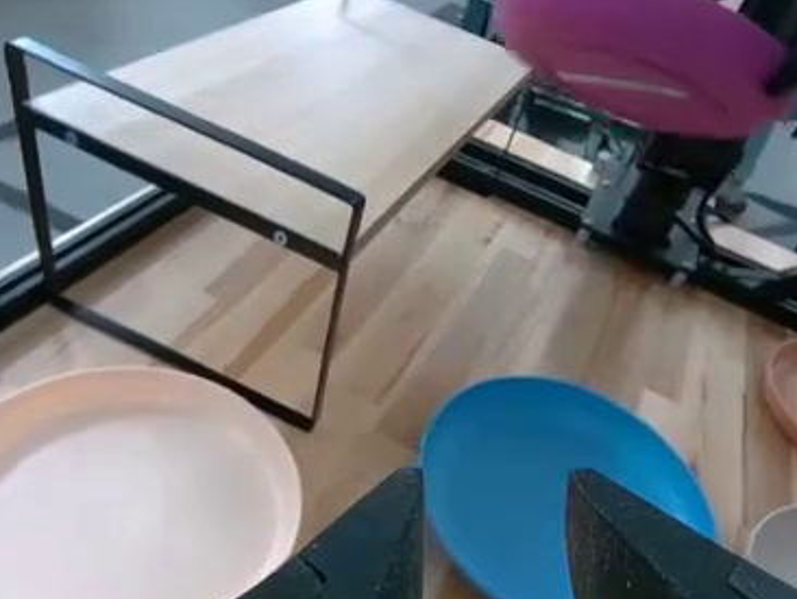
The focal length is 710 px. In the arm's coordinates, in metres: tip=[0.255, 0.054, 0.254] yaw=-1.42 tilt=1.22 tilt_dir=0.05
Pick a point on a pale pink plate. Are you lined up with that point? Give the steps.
Pale pink plate: at (109, 504)
Going straight down, the gripper lands: below the picture
Offset right in the picture ≈ -0.131 m
Offset up in the picture ≈ 0.176 m
Picture right, in the arm's axes = (cos(yaw), sin(yaw)) = (cos(-1.42), sin(-1.42)) = (0.150, -0.989)
Picture up, in the arm's axes = (-sin(yaw), cos(yaw)) = (0.989, 0.150)
Move = offset right · picture right + offset up · picture up = -0.131 · (0.150, -0.989) + 0.176 · (0.989, 0.150) = (0.154, 0.156) m
Target = tip + move = (0.255, 0.054) + (0.154, 0.156) = (0.409, 0.210) m
Length of the move = √(0.154² + 0.156²) = 0.219 m
Lined up (within 0.02 m)? 0.219 ≥ 0.02, so no
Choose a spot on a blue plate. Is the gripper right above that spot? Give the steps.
Blue plate: at (519, 430)
Going straight down, the gripper lands: below the picture
Offset right in the picture ≈ 0.109 m
Offset up in the picture ≈ 0.281 m
Picture right, in the arm's axes = (cos(yaw), sin(yaw)) = (cos(-1.42), sin(-1.42)) = (0.150, -0.989)
Picture up, in the arm's axes = (-sin(yaw), cos(yaw)) = (0.989, 0.150)
Move = offset right · picture right + offset up · picture up = 0.109 · (0.150, -0.989) + 0.281 · (0.989, 0.150) = (0.294, -0.066) m
Target = tip + move = (0.255, 0.054) + (0.294, -0.066) = (0.549, -0.012) m
Length of the move = √(0.294² + (-0.066)²) = 0.301 m
Lined up (within 0.02 m)? 0.301 ≥ 0.02, so no
